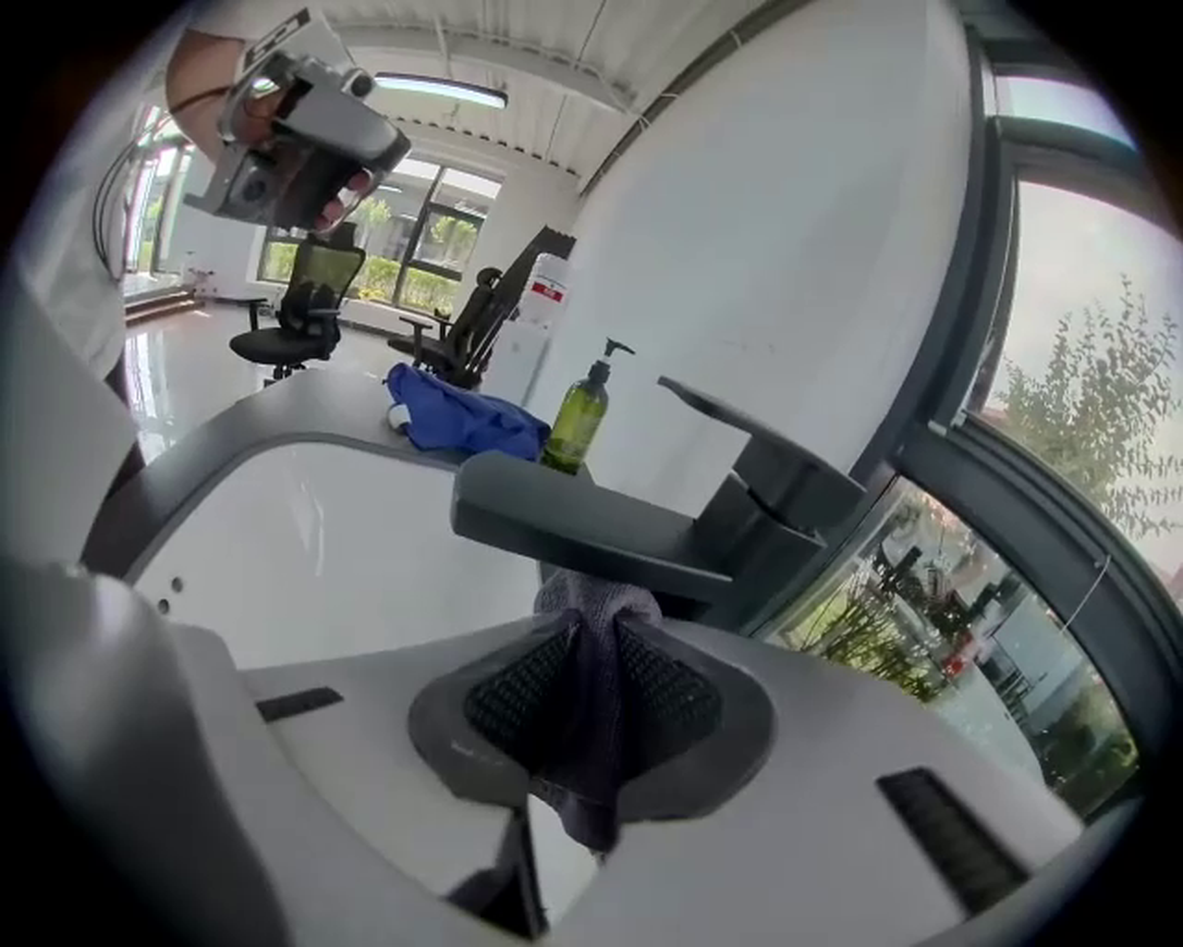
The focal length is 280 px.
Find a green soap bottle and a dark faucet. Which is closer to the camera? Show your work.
Green soap bottle: at (581, 420), depth ≈ 37.1 cm
Dark faucet: at (588, 520), depth ≈ 10.0 cm
Depths: 10.0 < 37.1
Closer: dark faucet
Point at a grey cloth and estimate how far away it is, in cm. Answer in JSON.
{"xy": [588, 687], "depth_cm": 9.7}
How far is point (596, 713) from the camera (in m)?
0.094
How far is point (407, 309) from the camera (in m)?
3.203
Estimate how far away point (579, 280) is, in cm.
141.5
